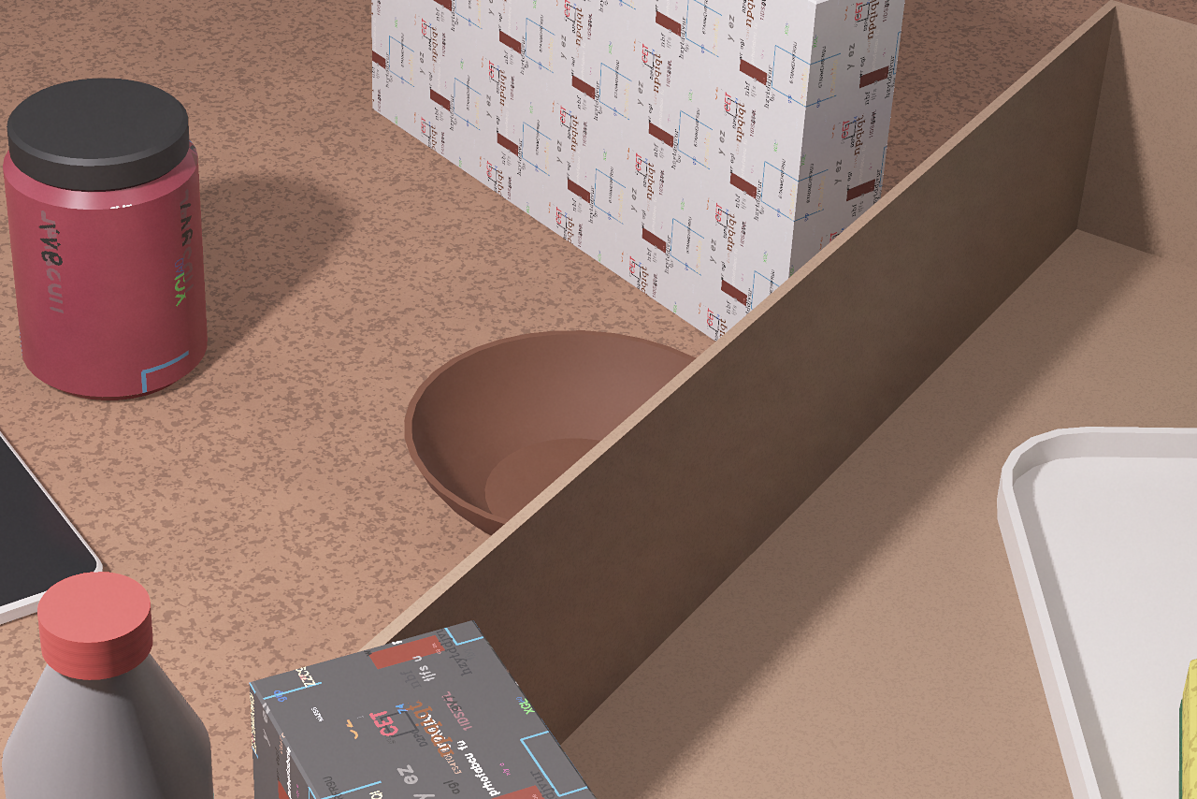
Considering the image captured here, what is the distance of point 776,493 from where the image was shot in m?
1.002

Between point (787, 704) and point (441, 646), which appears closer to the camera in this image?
point (441, 646)

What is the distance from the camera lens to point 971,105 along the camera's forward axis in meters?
1.324

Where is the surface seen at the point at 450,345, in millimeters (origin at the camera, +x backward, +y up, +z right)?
(-1118, 24, -65)

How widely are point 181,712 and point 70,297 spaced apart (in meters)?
0.364

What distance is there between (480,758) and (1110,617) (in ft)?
1.429

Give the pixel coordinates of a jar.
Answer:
(106,238)

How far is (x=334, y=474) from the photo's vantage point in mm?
1037

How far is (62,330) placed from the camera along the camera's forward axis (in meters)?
1.049

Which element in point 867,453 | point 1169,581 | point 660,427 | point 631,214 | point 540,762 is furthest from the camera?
point 631,214

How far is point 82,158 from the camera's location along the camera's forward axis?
100.6cm

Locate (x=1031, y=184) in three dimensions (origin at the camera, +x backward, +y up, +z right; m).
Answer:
(-1.138, 0.096, 0.193)

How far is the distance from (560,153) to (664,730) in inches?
13.75

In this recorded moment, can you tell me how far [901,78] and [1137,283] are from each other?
221 mm

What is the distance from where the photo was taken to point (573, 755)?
2.959ft

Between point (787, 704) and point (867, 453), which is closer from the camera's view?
point (787, 704)

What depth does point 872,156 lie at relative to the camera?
1.071 meters

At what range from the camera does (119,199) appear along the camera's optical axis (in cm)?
101.6
